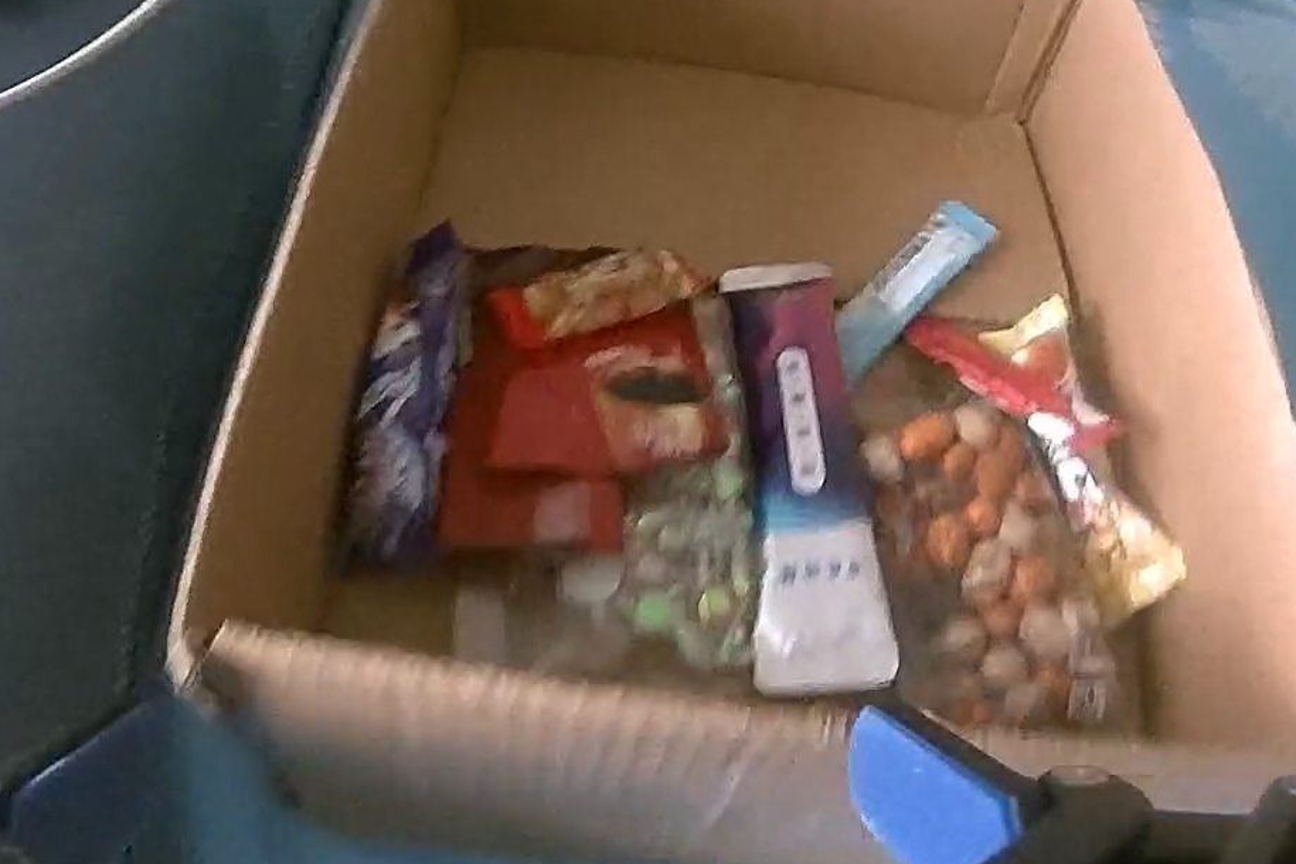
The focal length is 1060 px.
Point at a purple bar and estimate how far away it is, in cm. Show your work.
Pixel: (408, 397)
Edges: (360, 386), (452, 402)
Size in pixels = √((452 - 360)² + (402 - 386)²) = 93 px
True size ≈ 3.0 cm
Depth = focal length · true size / size in pixels = 1060 · 3.0 / 93 = 34.2 cm
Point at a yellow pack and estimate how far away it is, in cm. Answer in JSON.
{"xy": [1111, 526], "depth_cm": 30.4}
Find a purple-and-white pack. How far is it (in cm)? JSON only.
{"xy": [803, 482], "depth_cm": 31.2}
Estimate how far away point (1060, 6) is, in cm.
38.3
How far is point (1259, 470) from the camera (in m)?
0.25
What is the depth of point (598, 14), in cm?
44.1
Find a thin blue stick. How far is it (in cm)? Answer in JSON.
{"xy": [911, 286], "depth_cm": 38.2}
